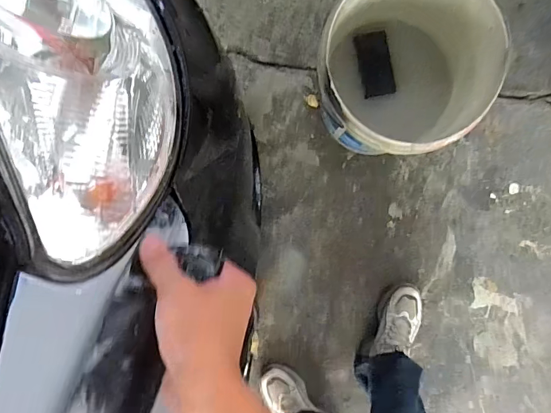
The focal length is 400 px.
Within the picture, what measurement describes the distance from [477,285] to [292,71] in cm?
73.0

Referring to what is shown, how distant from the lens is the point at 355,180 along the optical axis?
3.319 ft

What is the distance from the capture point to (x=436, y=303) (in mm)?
1030

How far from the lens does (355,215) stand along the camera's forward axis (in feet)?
3.344

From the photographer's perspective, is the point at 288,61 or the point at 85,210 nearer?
the point at 85,210

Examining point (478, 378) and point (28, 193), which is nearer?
point (28, 193)

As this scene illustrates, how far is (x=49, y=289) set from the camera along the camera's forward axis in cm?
26.0

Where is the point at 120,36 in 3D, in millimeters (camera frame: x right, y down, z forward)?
(-151, -166, 397)

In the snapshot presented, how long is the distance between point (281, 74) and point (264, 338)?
0.694 metres

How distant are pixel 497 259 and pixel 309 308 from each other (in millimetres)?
509

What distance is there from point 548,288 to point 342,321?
54.9 centimetres

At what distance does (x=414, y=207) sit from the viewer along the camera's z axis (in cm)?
101.8

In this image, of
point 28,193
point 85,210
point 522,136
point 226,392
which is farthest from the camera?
point 522,136

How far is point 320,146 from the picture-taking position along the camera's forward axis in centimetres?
101.5

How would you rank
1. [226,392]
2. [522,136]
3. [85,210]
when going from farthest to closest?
[522,136] > [85,210] > [226,392]

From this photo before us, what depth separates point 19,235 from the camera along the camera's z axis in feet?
0.808

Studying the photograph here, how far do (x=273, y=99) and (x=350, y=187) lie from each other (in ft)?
0.985

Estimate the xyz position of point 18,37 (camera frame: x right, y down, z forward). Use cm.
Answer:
(-20.8, -13.7, 33.3)

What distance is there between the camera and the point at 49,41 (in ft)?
1.153

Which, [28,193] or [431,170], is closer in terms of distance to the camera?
[28,193]

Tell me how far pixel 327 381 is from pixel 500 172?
0.708m

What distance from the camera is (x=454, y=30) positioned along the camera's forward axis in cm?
73.2

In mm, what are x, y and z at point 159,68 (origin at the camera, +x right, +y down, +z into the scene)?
(-113, -136, 396)
